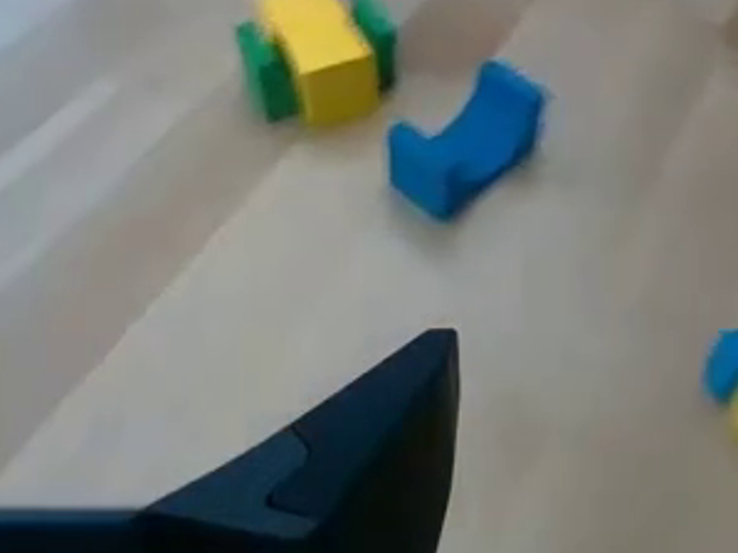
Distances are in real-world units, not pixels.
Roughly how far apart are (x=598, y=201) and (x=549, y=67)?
0.270ft

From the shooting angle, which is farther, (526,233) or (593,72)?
(593,72)

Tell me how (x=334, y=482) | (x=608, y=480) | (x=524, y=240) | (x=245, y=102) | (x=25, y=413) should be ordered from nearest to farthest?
(x=334, y=482), (x=608, y=480), (x=25, y=413), (x=524, y=240), (x=245, y=102)

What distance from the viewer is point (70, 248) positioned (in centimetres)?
31.2

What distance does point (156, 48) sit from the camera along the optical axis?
1.230ft

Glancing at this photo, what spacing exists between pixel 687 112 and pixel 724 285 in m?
0.094

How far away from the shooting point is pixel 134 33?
38.1 cm

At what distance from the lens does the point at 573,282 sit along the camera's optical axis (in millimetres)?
289

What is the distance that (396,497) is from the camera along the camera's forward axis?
77mm

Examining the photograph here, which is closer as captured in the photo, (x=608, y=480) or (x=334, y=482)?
(x=334, y=482)

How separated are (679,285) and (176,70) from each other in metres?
0.233

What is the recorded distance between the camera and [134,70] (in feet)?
1.203

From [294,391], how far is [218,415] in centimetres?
2.4

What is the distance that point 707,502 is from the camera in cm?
23.8

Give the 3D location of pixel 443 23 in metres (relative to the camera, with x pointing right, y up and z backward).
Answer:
(0.036, 0.121, -0.378)

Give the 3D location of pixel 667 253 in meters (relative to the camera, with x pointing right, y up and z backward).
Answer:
(0.115, 0.009, -0.293)

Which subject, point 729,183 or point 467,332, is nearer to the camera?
point 467,332

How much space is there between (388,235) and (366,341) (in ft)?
0.152

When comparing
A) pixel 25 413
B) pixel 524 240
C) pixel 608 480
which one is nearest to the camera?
pixel 608 480

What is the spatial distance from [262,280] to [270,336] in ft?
0.079

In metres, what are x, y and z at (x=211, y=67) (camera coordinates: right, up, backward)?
(-0.068, 0.092, -0.366)

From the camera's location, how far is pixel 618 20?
375 millimetres

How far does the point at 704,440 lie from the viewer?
0.250 m
